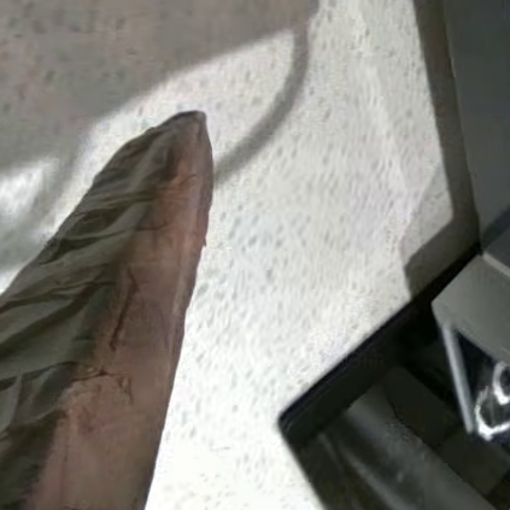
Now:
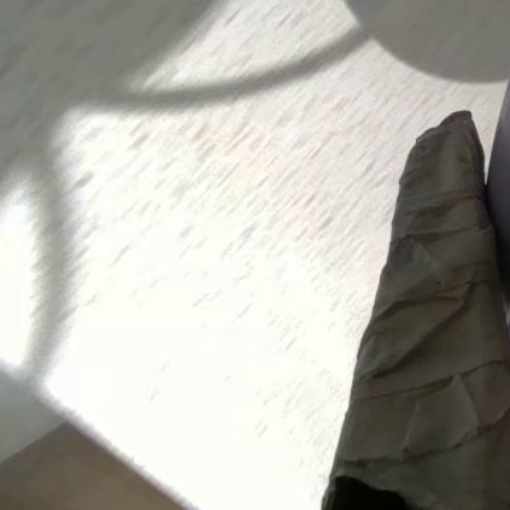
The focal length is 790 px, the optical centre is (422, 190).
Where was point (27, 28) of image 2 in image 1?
out of view
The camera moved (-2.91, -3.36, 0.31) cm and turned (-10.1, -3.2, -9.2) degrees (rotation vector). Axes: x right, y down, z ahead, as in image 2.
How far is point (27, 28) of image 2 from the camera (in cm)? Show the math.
Same point in image 1: out of view, so can't triangulate
Estimated depth: about 16.6 cm
